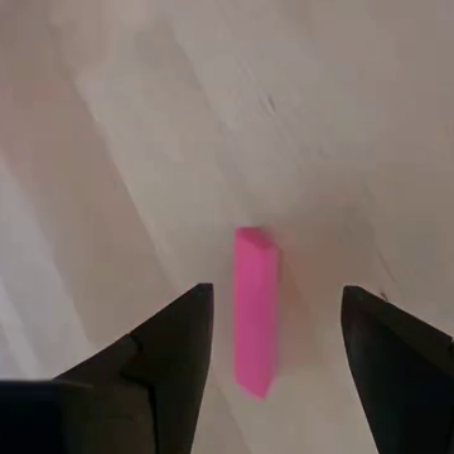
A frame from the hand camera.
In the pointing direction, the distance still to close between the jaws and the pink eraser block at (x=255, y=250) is 0.038 metres.
